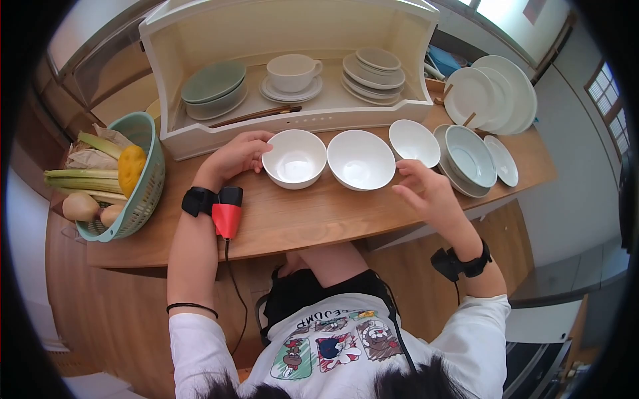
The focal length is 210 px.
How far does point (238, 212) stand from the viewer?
0.960ft

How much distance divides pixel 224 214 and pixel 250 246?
6.7cm

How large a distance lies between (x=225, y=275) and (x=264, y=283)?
24.8 centimetres

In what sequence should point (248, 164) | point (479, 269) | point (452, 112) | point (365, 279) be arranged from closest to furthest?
point (479, 269) → point (248, 164) → point (452, 112) → point (365, 279)

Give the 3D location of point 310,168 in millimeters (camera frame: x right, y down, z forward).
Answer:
(-20, -57, 351)

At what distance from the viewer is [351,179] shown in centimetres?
35.2

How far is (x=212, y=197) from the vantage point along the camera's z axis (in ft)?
0.900

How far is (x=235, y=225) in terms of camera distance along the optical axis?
0.291 meters

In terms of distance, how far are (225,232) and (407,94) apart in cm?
50.7

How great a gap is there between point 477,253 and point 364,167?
0.235m

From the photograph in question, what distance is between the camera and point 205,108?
0.381 meters

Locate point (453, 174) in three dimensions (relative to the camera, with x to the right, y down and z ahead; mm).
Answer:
(288, -60, 381)

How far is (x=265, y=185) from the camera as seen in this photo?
0.343 metres

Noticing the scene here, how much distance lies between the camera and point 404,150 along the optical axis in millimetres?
383

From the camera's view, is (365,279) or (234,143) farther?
(365,279)

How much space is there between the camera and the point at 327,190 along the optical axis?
34.8cm

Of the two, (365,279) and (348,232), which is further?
(365,279)

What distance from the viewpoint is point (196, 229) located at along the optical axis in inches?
9.67

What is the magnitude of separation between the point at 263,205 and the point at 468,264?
0.341 meters

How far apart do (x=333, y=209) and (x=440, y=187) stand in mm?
175

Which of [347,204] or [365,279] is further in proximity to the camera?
[365,279]

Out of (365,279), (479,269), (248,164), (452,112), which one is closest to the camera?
(479,269)

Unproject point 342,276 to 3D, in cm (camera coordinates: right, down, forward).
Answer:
(5.3, 19.5, 50.7)
